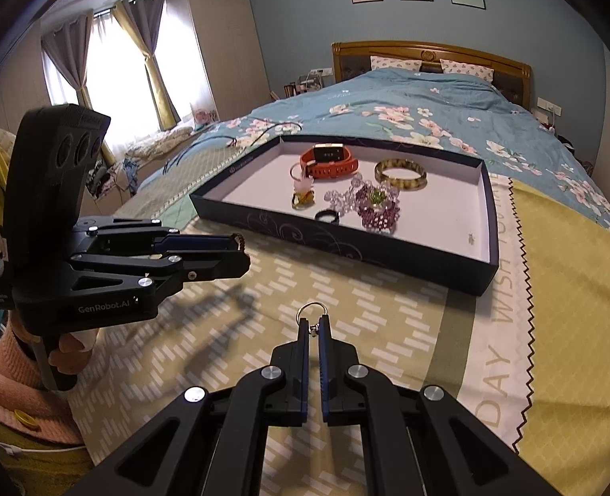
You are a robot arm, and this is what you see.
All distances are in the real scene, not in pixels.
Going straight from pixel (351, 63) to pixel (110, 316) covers 250.6 cm.
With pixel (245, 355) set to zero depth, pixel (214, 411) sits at -8.0 cm.
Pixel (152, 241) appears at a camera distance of 15.0 cm.
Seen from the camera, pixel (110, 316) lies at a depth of 8.0 cm.
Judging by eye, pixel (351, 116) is 63.1 cm from the camera.
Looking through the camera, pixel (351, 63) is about 178.5 cm away.
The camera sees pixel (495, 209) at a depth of 15.8 cm.
